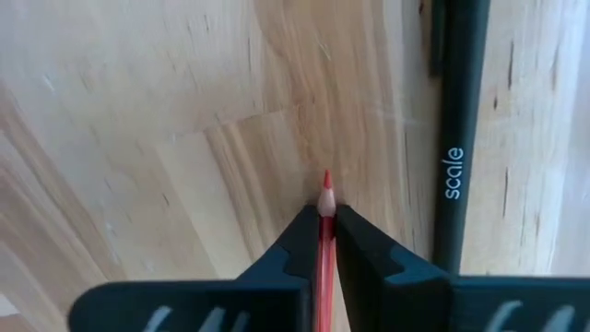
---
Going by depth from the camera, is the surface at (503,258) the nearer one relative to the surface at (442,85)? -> no
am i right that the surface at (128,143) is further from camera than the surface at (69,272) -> no
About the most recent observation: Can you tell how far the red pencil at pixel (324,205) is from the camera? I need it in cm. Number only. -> 10.1
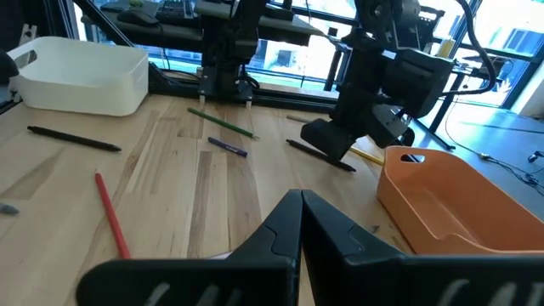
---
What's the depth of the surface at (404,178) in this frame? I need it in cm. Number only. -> 46.6
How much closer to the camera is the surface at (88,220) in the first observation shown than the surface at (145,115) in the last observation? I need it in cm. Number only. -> 42.5
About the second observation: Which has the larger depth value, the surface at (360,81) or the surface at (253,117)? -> surface at (253,117)
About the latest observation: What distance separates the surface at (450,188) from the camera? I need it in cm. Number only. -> 45.3
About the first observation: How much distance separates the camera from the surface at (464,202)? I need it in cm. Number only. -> 9.8
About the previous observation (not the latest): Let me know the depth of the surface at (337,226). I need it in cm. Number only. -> 9.3
